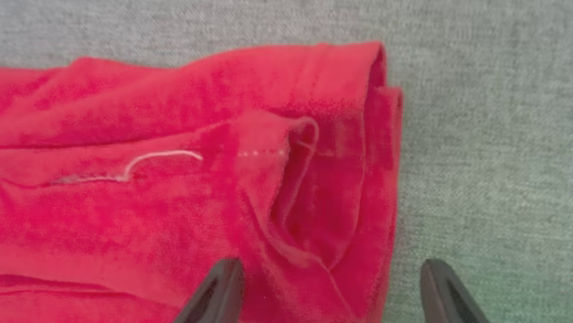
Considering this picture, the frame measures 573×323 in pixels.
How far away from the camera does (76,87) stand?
0.14 meters

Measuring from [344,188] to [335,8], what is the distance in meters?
0.06

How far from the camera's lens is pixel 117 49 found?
0.15 metres

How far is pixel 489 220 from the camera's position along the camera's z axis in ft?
0.37

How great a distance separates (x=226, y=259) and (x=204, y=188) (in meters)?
0.02

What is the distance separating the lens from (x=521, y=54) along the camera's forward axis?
0.12 metres

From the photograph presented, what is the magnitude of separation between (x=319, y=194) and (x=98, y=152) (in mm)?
62

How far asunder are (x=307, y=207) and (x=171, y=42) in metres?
0.07

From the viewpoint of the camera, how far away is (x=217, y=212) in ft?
0.38

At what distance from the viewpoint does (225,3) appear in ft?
0.46

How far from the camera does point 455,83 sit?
4.79 inches

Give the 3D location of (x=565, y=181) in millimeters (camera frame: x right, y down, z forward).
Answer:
(72, 5, 110)

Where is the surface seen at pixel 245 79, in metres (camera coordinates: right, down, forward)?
(-0.010, -0.021, 0.120)

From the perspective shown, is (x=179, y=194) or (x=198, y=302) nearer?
(x=198, y=302)

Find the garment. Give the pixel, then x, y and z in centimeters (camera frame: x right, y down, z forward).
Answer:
(61, 230), at (-6.2, 1.9, 12.9)

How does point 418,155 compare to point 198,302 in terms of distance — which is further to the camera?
point 418,155

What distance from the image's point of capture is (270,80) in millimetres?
117
